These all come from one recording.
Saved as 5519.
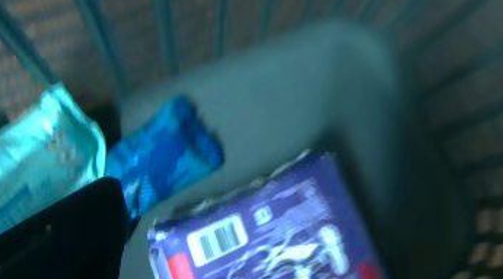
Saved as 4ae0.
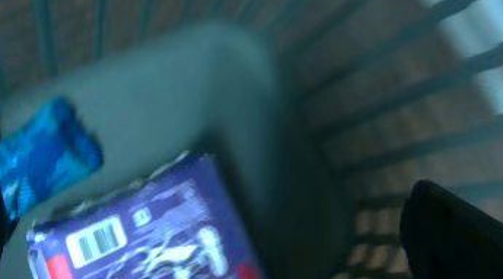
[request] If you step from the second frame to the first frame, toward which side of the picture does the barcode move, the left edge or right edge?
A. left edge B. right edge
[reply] B. right edge
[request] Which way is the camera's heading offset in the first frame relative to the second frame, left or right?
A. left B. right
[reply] A. left
